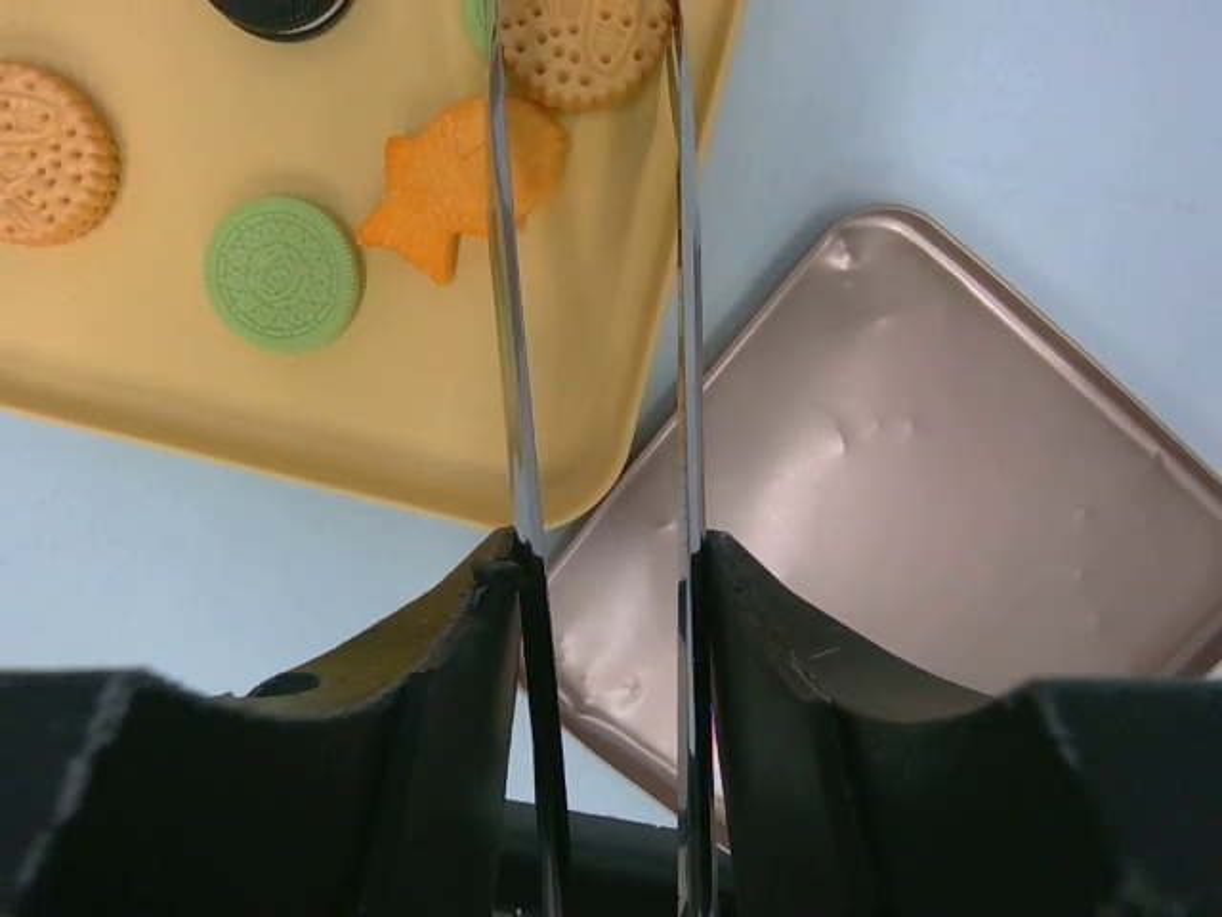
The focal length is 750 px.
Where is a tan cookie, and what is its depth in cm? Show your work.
Location: (58, 148)
Endpoints: (59, 77), (59, 243)
Apparent size = 243 - 77 = 166 px
Real size ≈ 4.4 cm
Depth = focal length * real size / apparent size = 750 * 4.4 / 166 = 19.9 cm
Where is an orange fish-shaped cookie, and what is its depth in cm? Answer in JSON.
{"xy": [434, 201], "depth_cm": 20.2}
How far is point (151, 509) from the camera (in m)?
0.235
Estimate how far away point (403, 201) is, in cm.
20.4
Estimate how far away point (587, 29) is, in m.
0.188
